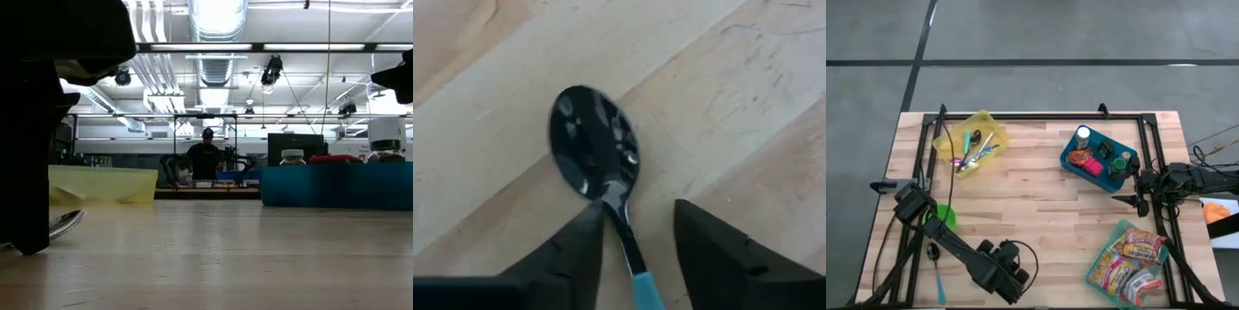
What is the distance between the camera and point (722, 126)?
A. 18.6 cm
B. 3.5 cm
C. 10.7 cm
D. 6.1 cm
C
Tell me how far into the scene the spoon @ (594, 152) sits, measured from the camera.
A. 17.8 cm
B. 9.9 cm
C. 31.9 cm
B
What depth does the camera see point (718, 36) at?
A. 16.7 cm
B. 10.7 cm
B
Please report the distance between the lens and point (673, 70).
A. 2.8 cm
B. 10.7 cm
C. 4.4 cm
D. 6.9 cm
B
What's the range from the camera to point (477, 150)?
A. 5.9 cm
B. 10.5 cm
B
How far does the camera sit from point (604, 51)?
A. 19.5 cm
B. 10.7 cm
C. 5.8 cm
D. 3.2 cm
B
